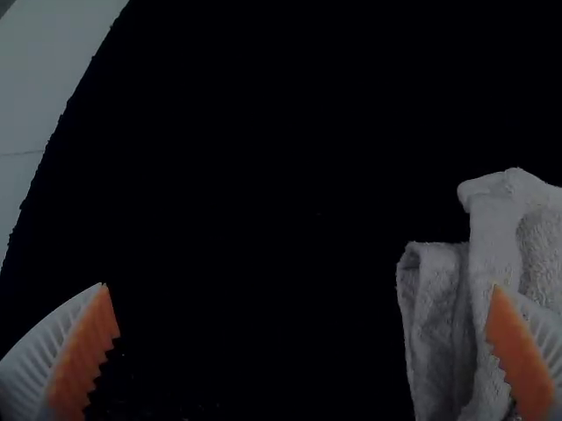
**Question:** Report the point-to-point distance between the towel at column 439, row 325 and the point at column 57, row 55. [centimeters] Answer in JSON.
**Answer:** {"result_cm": 33.3}

